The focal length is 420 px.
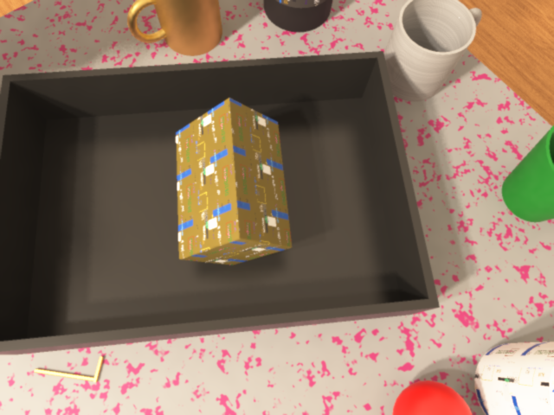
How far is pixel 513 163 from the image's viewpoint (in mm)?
477

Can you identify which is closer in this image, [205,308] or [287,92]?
[205,308]

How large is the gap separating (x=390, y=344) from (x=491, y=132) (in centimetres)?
27.4

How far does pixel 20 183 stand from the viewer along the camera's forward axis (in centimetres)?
41.0

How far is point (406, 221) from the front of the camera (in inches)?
15.21

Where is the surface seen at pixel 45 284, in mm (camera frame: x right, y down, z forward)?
(-230, 77, 415)

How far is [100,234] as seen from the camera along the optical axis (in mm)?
434

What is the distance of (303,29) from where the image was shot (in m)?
0.525

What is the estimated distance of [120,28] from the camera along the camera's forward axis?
1.718 ft

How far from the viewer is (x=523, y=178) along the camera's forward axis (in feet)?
1.361

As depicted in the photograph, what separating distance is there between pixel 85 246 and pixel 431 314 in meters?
0.358

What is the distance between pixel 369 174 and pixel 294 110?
115 millimetres

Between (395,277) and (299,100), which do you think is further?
(299,100)

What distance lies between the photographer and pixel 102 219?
43.9 cm

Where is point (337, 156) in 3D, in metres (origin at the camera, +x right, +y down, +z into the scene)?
(0.068, -0.058, 0.471)

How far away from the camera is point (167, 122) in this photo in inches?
18.85

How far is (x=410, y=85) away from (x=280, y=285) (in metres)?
0.268

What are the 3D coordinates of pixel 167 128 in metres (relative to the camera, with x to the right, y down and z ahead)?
(-0.125, -0.090, 0.476)

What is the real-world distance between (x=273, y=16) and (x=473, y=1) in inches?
56.43

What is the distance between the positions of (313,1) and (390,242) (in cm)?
29.0
